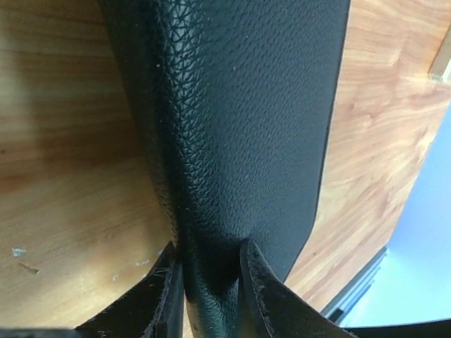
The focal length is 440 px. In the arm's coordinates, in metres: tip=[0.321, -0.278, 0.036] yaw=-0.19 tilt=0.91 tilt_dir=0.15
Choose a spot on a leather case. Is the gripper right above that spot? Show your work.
Leather case: at (227, 23)
Going straight down, the gripper lands at: (150, 215)
Error right in the picture: about -0.007 m (as if seen from straight overhead; perspective puts the point's pixel right of the landing spot)
Error up in the picture: about 0.077 m
Picture right, in the arm's axes = (cos(yaw), sin(yaw)) = (cos(-0.19), sin(-0.19)) = (0.982, -0.189)
Picture up, in the arm's axes = (-sin(yaw), cos(yaw)) = (0.189, 0.982)
Move = error right * picture right + error up * picture up = -0.007 * (0.982, -0.189) + 0.077 * (0.189, 0.982) = (0.008, 0.077) m
New position = tip + move = (0.321, -0.278) + (0.008, 0.077) = (0.329, -0.201) m
Distance to move = sqrt(0.008^2 + 0.077^2) = 0.077 m
Lined up (within 0.02 m)? 0.077 >= 0.02, so no
